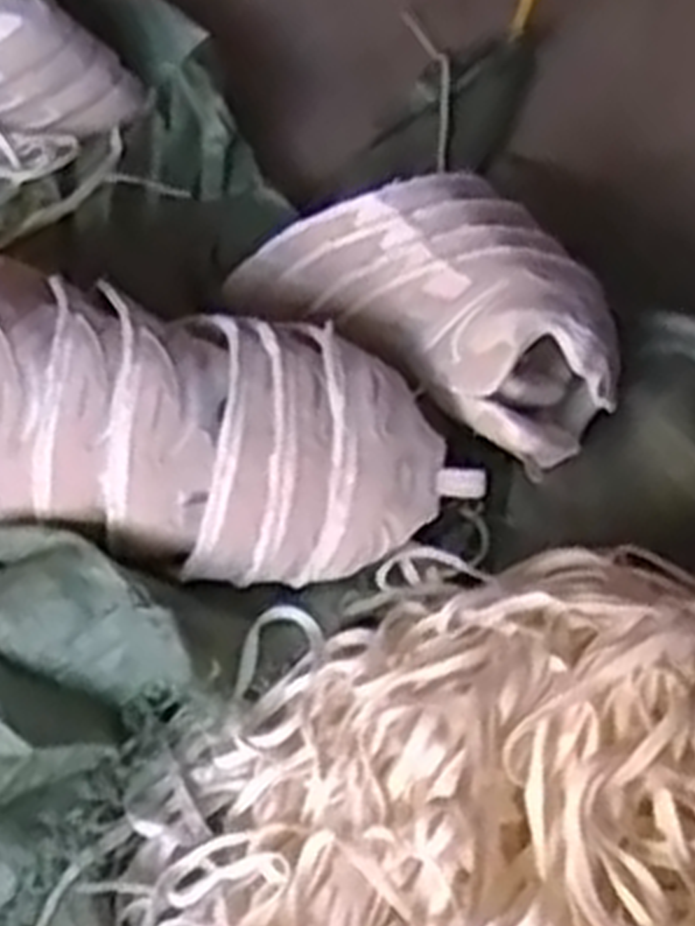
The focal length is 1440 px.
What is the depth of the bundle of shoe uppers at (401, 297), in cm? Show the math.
Edges: (281, 232), (616, 408)
Physical span ≈ 26.3 cm
Apparent span = √((616 − 281)² + (408 − 232)²) = 378 px
Depth = focal length × physical span / apparent span = 1440 × 26.3 / 378 = 100.2 cm
